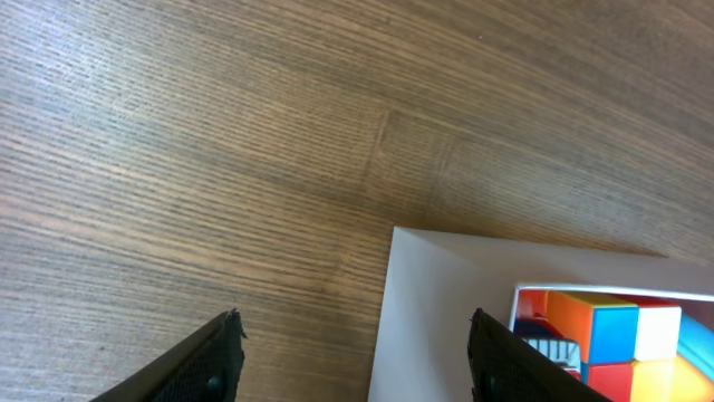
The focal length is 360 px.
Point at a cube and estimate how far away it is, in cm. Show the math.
Pixel: (594, 317)
Edges: (553, 326), (635, 331)
Size in the image = √((635 - 553)² + (331 - 326)²) = 82 px
True size ≈ 3.4 cm
Distance from the camera = focal length · true size / size in the image = 360 · 3.4 / 82 = 14.9 cm
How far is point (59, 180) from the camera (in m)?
0.146
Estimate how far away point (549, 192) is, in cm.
20.2
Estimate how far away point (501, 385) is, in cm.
7.6
